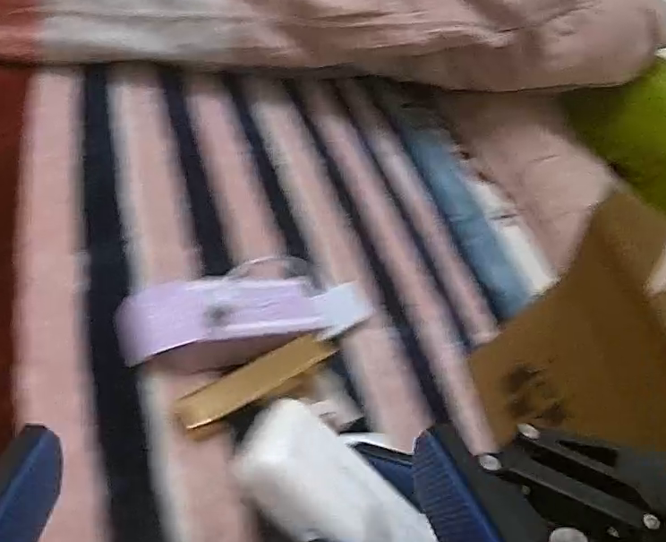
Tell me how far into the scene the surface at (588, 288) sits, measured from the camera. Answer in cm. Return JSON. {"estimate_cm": 30.4}
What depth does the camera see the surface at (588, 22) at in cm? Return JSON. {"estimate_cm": 60.7}
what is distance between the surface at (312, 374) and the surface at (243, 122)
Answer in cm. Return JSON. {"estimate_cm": 25.4}
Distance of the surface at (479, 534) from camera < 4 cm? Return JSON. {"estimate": false}
